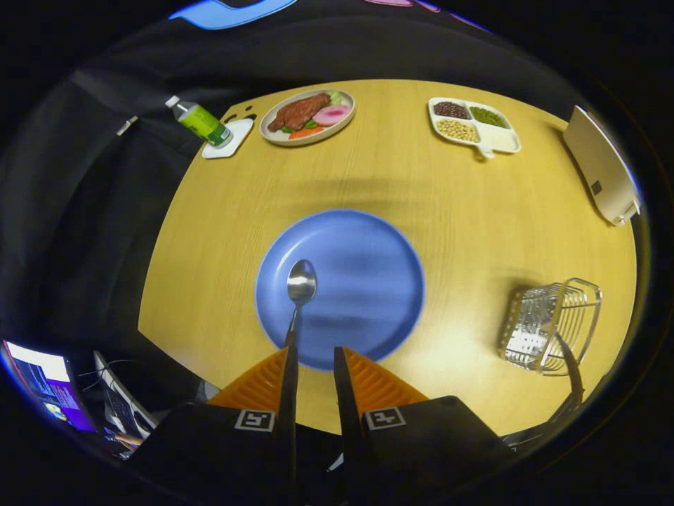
<question>If I'm looking through this camera, how far away is the round wooden table seen at (394, 176)? Round it.</question>
<answer>32 cm</answer>
<question>The blue plate seen at (367, 282) is less than 53 cm from camera, true?</question>
<answer>yes</answer>
<question>Find the distance between the surface at (421, 295) and the camera. Round it.</question>
<answer>24 cm</answer>
<question>From this vantage point, how far off is the white coaster seen at (234, 140)? Round it.</question>
<answer>46 cm</answer>
